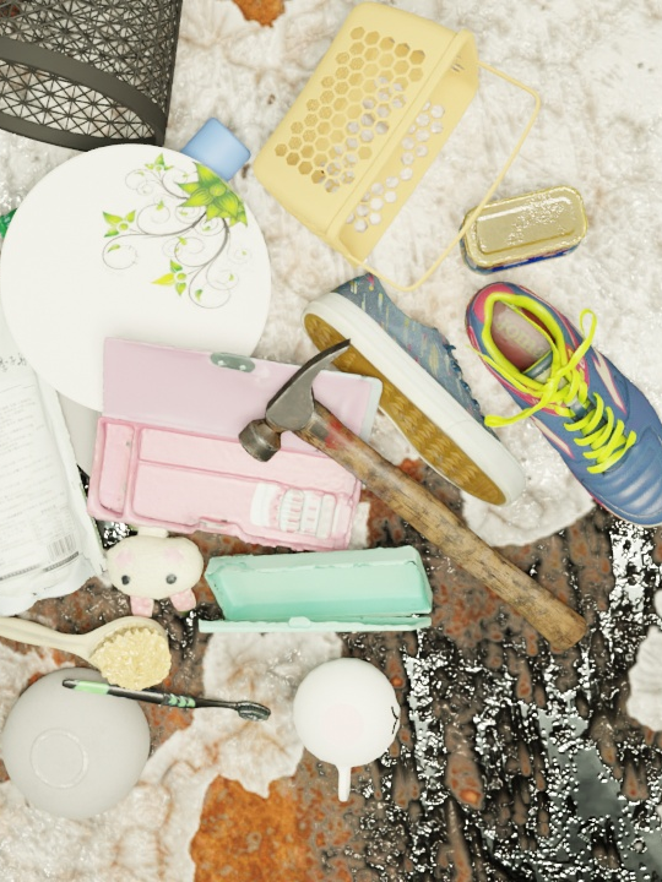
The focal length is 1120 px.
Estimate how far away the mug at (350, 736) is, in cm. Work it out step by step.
Edge pixels: (314, 668), (376, 759)
Actual size ≈ 9.4 cm
Size in pixels = √((376 - 314)² + (759 - 668)²) = 110 px
Depth = focal length × actual size / size in pixels = 1120 × 9.4 / 110 = 95.7 cm
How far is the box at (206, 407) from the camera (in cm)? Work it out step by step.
Edge pixels: (94, 444), (360, 483)
Actual size ≈ 22.8 cm
Size in pixels = √((360 - 94)² + (483 - 444)²) = 269 px
Depth = focal length × actual size / size in pixels = 1120 × 22.8 / 269 = 94.9 cm
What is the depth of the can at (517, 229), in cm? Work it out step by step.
Edge pixels: (462, 246), (586, 215)
Actual size ≈ 10.5 cm
Size in pixels = √((586 - 462)² + (246 - 215)²) = 128 px
Depth = focal length × actual size / size in pixels = 1120 × 10.5 / 128 = 91.9 cm
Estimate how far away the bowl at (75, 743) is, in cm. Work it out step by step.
Edge pixels: (0, 739), (151, 739)
Actual size ≈ 13.7 cm
Size in pixels = 151 - 0 = 151 px
Depth = focal length × actual size / size in pixels = 1120 × 13.7 / 151 = 101.6 cm
